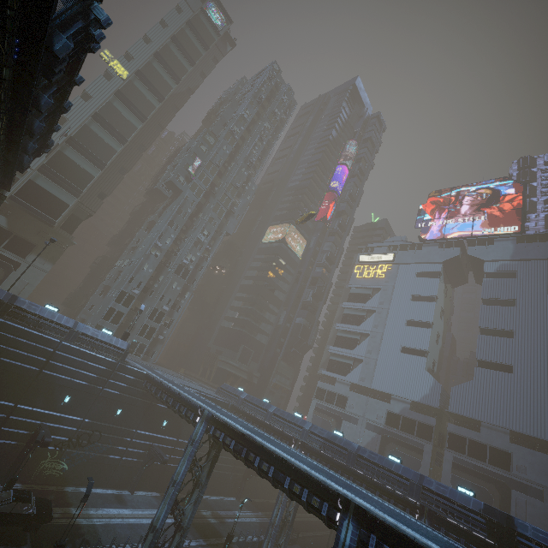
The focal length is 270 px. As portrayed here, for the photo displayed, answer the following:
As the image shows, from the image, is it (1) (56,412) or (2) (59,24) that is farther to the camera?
(1) (56,412)

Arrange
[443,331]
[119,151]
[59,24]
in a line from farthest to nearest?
[443,331]
[119,151]
[59,24]

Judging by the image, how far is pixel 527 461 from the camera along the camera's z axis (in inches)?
1492

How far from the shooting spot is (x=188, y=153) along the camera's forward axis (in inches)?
2124

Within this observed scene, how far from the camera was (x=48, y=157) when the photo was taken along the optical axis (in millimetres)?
38906

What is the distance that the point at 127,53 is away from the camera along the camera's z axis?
162ft

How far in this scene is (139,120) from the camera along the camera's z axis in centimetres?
4809

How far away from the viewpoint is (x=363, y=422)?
52625mm

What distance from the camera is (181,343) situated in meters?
67.0

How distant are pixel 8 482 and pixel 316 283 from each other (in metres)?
62.9

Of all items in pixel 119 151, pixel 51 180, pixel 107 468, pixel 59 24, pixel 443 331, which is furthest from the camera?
pixel 443 331

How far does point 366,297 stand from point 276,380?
29.7m

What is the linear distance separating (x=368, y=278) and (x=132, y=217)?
2284 inches

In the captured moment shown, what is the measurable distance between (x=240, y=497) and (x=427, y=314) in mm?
47272

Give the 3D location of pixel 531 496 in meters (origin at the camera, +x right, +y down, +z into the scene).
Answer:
(33.95, 29.32, 36.16)

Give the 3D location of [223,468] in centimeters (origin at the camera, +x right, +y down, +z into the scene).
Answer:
(-737, 2866, 4031)

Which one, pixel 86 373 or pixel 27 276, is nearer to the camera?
pixel 86 373

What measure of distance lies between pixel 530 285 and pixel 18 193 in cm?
8194

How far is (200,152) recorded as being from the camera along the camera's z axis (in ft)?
182

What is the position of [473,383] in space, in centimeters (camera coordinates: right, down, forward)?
(3354, 1832, 4597)

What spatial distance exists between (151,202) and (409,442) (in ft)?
227

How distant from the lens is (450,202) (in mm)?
67750

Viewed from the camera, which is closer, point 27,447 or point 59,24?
point 59,24
